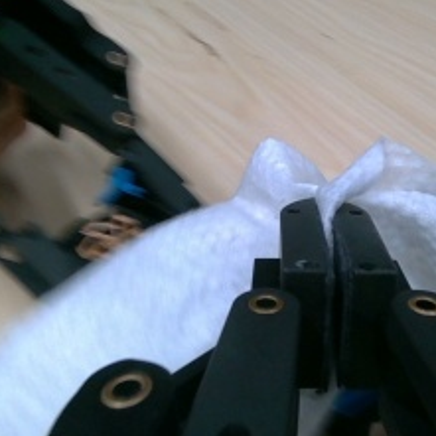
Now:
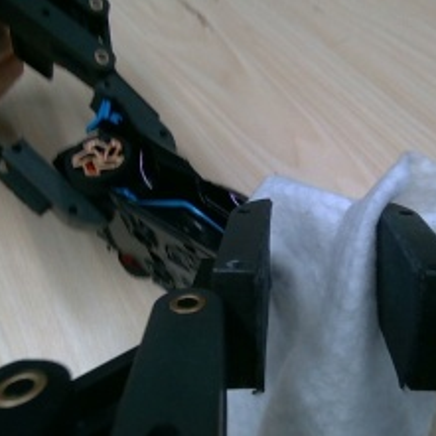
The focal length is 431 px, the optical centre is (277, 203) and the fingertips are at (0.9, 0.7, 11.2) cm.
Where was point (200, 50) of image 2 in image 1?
[211, 81]
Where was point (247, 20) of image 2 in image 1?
[257, 50]
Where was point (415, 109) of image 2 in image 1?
out of view
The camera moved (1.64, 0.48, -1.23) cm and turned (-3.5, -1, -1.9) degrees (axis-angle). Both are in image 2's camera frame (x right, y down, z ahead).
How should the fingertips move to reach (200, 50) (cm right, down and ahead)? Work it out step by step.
In image 1: (211, 81)
Lens distortion: small
With the camera's turn undone = (211, 81) rotated by (3.5, 1, 1.9) degrees = (222, 50)
Parallax in x = 222 − 200 = 22 px
Pixels from centre = 222 − 277 = -55 px
Depth = (focal length × move right − pixels from centre × move ahead) ÷ parallax = (431 × 1.64 − (-55) × (-1.23)) ÷ 22 = (706.84 − 67.65) ÷ 22 = 639.19 ÷ 22 = 29.1 cm
Right of the camera = (x − centre x) × depth ÷ focal length = (200 − 277) × 29.1 ÷ 431 = -5.2 cm
Down from the camera = (y − centre y) × depth ÷ focal length = (50 − 203) × 29.1 ÷ 431 = -10.3 cm
From the fingertips = (right, down, depth) − fingertips = (-5.2, -10.3, 29.1) − (0.9, 0.7, 11.2) = (-6.1, -11.0, 17.9) cm
Between the fingers? no
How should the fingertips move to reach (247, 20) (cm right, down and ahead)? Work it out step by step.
In image 1: (257, 50)
Lens distortion: small
With the camera's turn undone = (257, 50) rotated by (3.5, 1, 1.9) degrees = (270, 19)
Parallax in x = 270 − 247 = 23 px
Pixels from centre = 270 − 277 = -7 px
Depth = (focal length × move right − pixels from centre × move ahead) ÷ parallax = (431 × 1.64 − (-7) × (-1.23)) ÷ 23 = (706.84 − 8.61) ÷ 23 = 698.23 ÷ 23 = 30.4 cm
Right of the camera = (x − centre x) × depth ÷ focal length = (247 − 277) × 30.4 ÷ 431 = -2.1 cm
Down from the camera = (y − centre y) × depth ÷ focal length = (20 − 203) × 30.4 ÷ 431 = -12.9 cm
From the fingertips = (right, down, depth) − fingertips = (-2.1, -12.9, 30.4) − (0.9, 0.7, 11.2) = (-3.0, -13.6, 19.2) cm
Between the fingers? no
